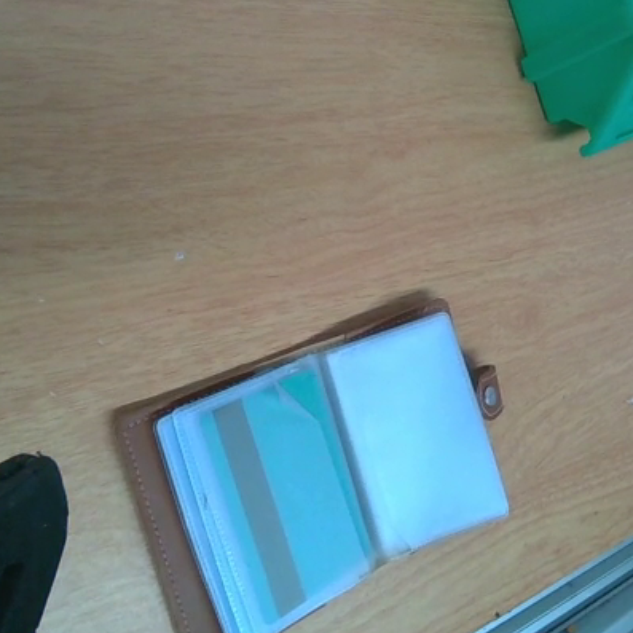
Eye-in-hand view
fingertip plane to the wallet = 119 mm
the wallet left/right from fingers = 21 mm to the left
